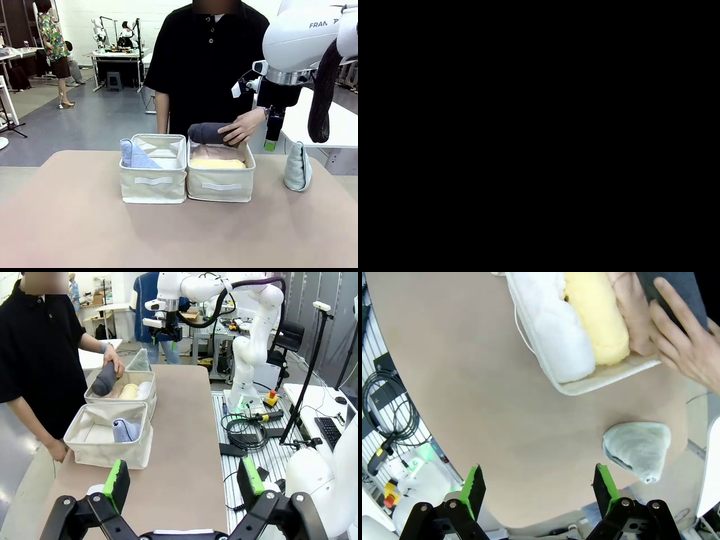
Distance of the white roll at 555,328 from the lens? Report lengths in millimetres.
Answer: around 273 millimeters
Report the depth value at pixel 580,431. Report lengths in millimetres.
Answer: around 433 millimeters
Estimate how far from the lens the wedge at 639,444 is. Report lengths in millimetres.
Answer: around 323 millimeters
Estimate the true distance between the white roll at 555,328 and the wedge at 639,444. Report lengths in millimetres.
Answer: around 238 millimeters
Tell me how far it is between pixel 538,510 and pixel 580,431. Report lengths in millimetres.
Answer: around 257 millimeters
Tell me the distance from the viewpoint to pixel 619,290. Report lengths in millimetres.
Answer: around 280 millimeters
Pixel 410,283 — depth? Report lengths in millimetres.
Answer: around 292 millimeters
